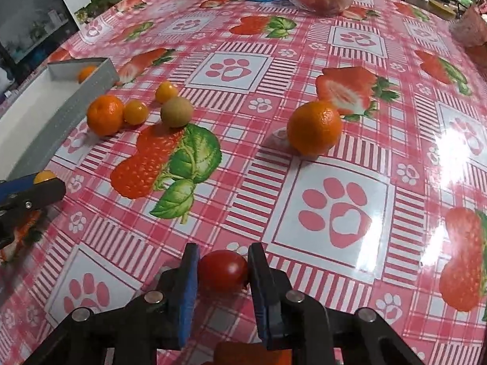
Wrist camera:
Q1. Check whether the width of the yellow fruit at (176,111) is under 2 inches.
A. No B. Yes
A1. B. Yes

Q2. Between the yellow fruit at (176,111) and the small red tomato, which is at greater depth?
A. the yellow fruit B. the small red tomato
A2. A. the yellow fruit

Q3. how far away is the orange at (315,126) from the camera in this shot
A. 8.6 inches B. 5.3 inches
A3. B. 5.3 inches

